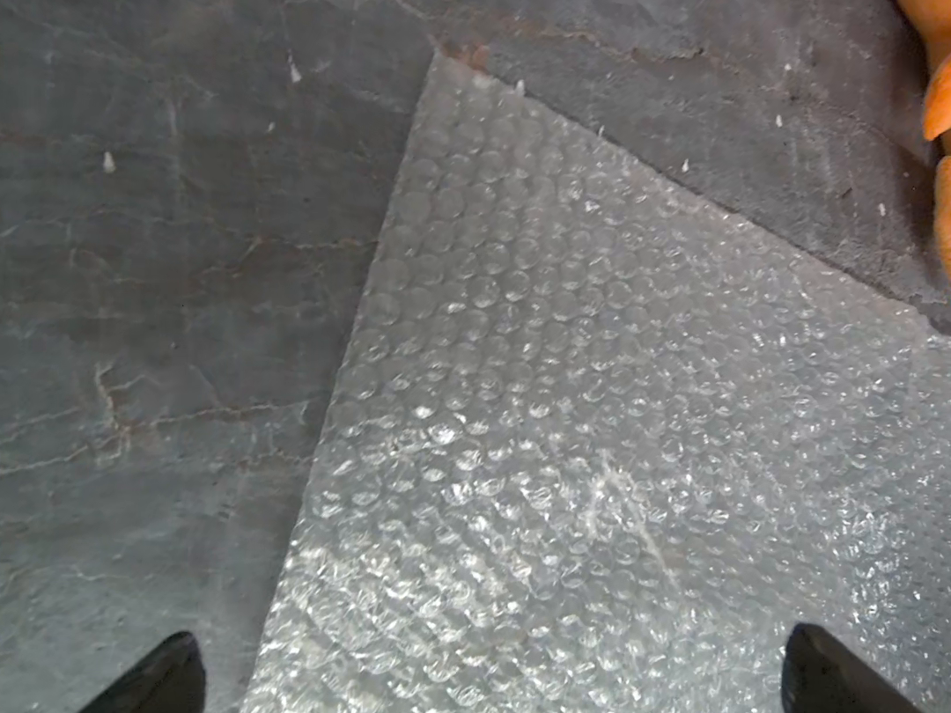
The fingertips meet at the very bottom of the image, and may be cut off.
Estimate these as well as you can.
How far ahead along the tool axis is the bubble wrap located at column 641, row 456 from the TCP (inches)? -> 4.3 inches
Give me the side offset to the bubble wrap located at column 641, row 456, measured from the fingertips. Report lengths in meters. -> 0.053 meters right
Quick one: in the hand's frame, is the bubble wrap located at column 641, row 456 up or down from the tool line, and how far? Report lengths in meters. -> 0.042 meters down
